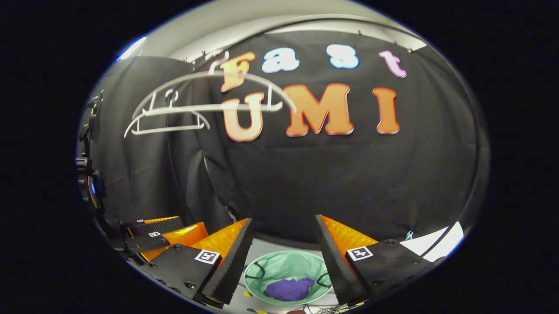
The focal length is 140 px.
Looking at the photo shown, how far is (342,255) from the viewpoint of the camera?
7.3cm

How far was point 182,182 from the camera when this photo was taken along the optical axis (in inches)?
34.47

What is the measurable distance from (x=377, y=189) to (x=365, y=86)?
2.346 feet

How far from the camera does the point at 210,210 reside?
3.443ft

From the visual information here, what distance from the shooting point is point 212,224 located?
3.358ft

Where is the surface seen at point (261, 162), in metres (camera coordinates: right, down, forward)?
(-0.126, 0.015, 0.902)

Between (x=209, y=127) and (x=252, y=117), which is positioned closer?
(x=252, y=117)

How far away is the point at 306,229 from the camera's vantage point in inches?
36.32

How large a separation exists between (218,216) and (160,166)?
2.359 feet

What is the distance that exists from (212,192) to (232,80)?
1032 mm

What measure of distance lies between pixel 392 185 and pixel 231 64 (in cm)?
149.0

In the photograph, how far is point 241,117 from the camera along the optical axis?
34.13 inches

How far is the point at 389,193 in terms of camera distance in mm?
688

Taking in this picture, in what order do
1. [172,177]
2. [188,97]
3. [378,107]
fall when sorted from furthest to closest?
1. [188,97]
2. [172,177]
3. [378,107]

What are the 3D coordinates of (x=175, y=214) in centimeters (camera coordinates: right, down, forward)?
(-75.1, 43.6, 72.0)

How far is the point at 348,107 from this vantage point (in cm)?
66.9

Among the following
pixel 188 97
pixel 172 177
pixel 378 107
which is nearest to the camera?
pixel 378 107

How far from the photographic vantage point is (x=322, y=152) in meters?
0.777

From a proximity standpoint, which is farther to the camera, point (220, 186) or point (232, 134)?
point (220, 186)

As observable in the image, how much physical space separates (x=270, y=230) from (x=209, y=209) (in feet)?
1.857

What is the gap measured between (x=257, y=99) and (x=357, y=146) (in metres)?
0.676

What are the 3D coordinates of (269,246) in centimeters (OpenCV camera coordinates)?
(-7.0, 60.7, 72.3)

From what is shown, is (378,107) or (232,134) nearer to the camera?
(378,107)
